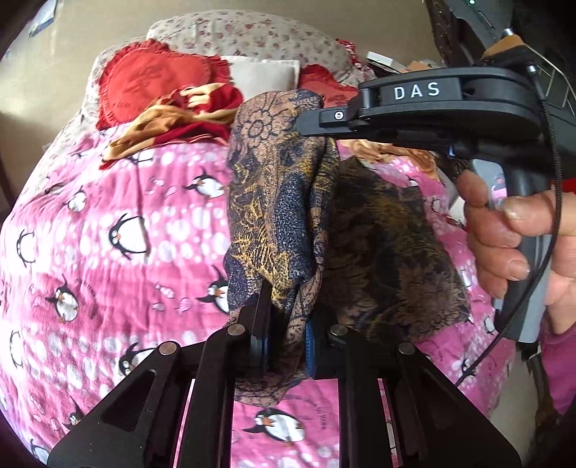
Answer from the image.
Input: Point (309, 160) or point (162, 77): which one is nearer the camera?
Output: point (309, 160)
Input: What's the range from the camera to the penguin blanket at pixel (108, 216)? No need to be exact.
Output: 0.19 m
Input: depth from camera for point (180, 265)
No need to be exact.
Output: 0.21 m
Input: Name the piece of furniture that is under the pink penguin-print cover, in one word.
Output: Bed
Input: Depth of point (176, 120) from the viewer? No need to be exact.
Output: 0.26 m
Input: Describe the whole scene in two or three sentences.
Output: A hand-held gripper with black jaws is holding up part of a dark floral-patterned cloth above a bed. The bed has a pink cover printed with penguins, and red and pale cushions sit at the far end with a brown and red cloth near them. A person's hand grips the device's handle on the right.
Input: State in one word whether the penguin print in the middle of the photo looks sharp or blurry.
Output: Sharp
